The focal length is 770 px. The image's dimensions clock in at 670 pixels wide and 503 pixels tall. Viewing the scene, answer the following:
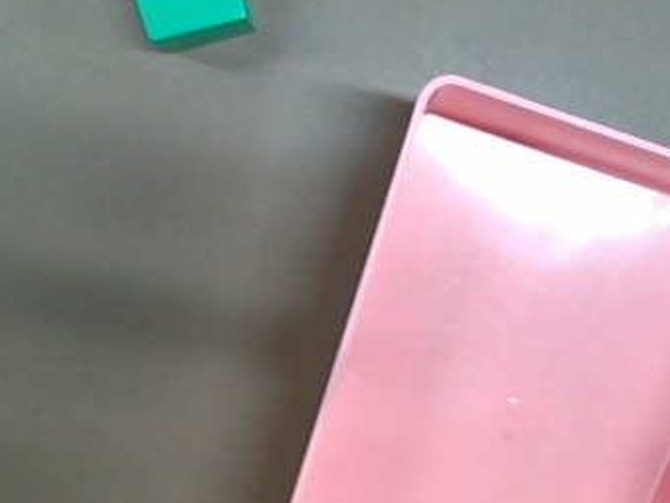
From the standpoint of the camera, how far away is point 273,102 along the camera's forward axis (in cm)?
43.0

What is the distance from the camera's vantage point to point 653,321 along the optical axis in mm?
449

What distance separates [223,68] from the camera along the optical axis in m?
0.43

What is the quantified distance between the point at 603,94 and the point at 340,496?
0.923 ft

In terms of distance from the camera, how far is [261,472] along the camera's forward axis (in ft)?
1.51

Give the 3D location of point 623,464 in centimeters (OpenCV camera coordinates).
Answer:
(18.0, 13.2, 46.2)

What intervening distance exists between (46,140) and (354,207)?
172 millimetres

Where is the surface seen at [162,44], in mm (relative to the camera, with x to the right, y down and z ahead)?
(-85, -102, 396)

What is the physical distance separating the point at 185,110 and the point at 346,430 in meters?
0.21

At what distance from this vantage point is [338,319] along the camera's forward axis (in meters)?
0.45

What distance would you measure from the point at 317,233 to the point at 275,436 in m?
0.12

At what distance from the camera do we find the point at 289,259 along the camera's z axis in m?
0.44

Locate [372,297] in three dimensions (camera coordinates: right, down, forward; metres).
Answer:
(0.022, 0.027, 0.446)

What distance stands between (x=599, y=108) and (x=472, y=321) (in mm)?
139

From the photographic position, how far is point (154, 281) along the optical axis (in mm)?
444

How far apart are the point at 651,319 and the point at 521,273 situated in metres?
0.08

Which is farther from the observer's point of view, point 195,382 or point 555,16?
point 195,382

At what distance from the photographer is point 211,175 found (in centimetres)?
43.6

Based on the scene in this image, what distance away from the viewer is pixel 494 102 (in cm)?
34.9
